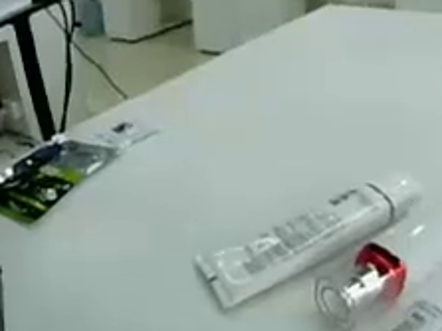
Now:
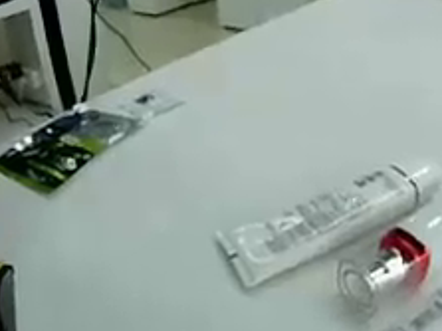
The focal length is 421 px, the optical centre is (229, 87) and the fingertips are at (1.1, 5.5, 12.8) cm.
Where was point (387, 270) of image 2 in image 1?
[363, 285]
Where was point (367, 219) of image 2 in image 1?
[342, 236]
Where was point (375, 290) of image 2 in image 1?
[352, 305]
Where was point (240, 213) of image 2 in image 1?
[220, 234]
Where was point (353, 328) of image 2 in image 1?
out of view
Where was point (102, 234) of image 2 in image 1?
[83, 262]
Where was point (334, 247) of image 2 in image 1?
[310, 266]
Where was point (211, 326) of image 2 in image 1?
out of view
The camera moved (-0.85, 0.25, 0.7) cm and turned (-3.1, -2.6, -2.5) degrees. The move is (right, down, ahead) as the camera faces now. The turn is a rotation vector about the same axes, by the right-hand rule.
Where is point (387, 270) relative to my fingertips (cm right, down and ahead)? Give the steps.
In image 1: (363, 285)
Lens distortion: too large to triangulate
Depth ≈ 23.4 cm
Right of the camera ≈ 10.0 cm
Down from the camera ≈ 11.6 cm
Offset = (right, down, depth) − fingertips = (10.0, 11.6, 23.4) − (1.1, 5.5, 12.8) = (8.9, 6.1, 10.6) cm
Between the fingers? no
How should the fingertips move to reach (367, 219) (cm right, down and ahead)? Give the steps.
In image 1: (342, 236)
Lens distortion: too large to triangulate
Depth ≈ 30.1 cm
Right of the camera ≈ 10.7 cm
Down from the camera ≈ 10.2 cm
Offset = (right, down, depth) − fingertips = (10.7, 10.2, 30.1) − (1.1, 5.5, 12.8) = (9.6, 4.7, 17.3) cm
Between the fingers? no
